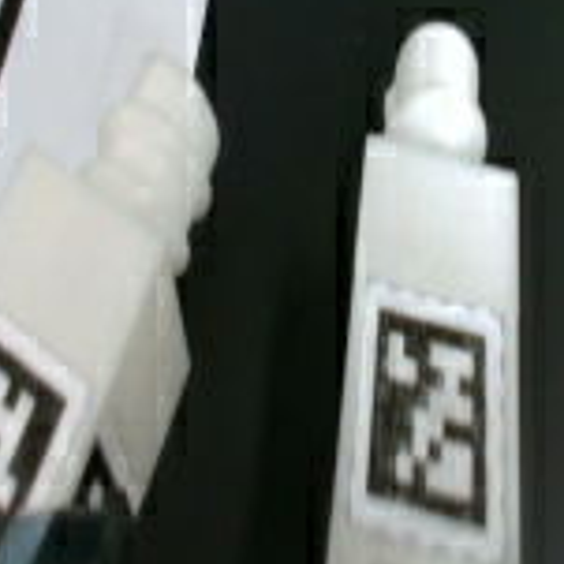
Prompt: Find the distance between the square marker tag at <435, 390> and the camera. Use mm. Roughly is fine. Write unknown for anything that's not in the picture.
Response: 100 mm.

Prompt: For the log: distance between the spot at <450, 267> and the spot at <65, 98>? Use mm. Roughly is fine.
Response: 108 mm.

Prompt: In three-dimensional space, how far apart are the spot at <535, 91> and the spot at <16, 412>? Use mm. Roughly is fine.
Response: 138 mm.

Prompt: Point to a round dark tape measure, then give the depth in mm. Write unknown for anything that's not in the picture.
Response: unknown

